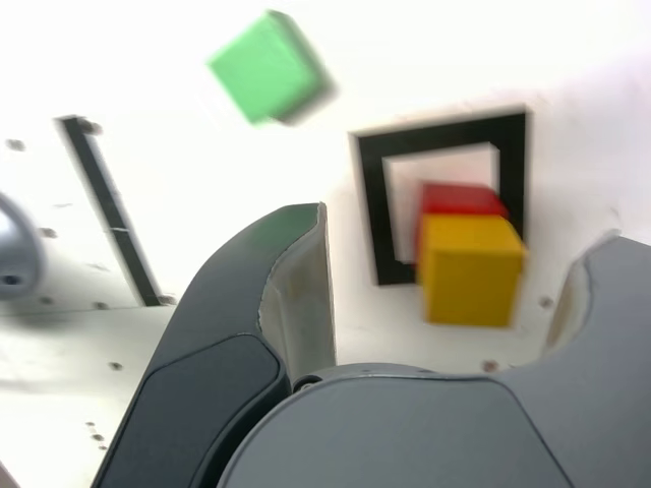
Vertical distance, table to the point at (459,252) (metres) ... 0.074
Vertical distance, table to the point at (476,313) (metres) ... 0.074
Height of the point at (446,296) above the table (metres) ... 0.074
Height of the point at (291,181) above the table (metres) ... 0.000
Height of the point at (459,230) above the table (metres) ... 0.055
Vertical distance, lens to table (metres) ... 0.239
